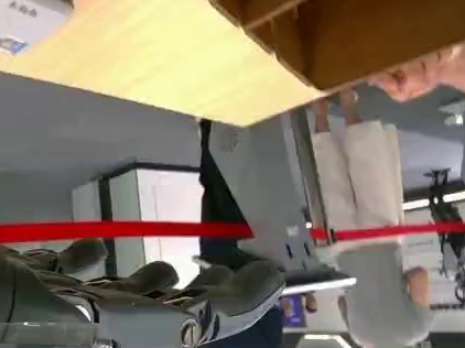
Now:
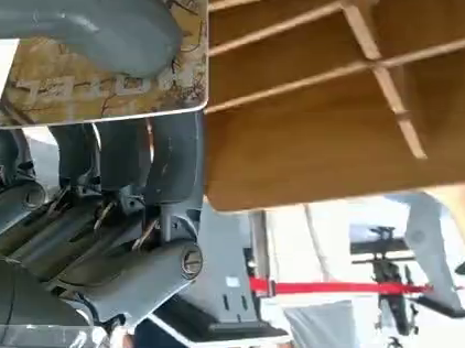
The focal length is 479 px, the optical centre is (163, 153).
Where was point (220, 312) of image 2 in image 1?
[285, 261]
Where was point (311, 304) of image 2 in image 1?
[372, 248]
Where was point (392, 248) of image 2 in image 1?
[450, 190]
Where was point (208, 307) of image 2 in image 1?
[272, 257]
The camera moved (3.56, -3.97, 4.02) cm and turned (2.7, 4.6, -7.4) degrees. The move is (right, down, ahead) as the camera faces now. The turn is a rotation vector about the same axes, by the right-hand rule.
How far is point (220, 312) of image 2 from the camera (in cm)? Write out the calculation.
Same point in image 1: (285, 261)
Lens distortion: small
With the camera's turn undone = (285, 261) rotated by (-2.7, -4.6, 7.4) degrees = (230, 295)
Shift in y = 295 - 312 = -17 px
Pixels from centre = 295 - 153 = 142 px
Depth = (focal length * move down - pixels from centre * move ahead) / shift = (479 * (-3.97) - 142 * 4.02) / (-17) = (-1901.63 - 570.84) / (-17) = -2472.47 / (-17) = 145.4 cm
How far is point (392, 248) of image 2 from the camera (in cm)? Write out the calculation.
Same point in image 1: (450, 190)
Lens distortion: small
With the camera's turn undone = (450, 190) rotated by (-2.7, -4.6, 7.4) degrees = (394, 244)
Shift in y = 244 - 248 = -4 px, too small to triangulate
Depth by eye ~ 629.5 cm
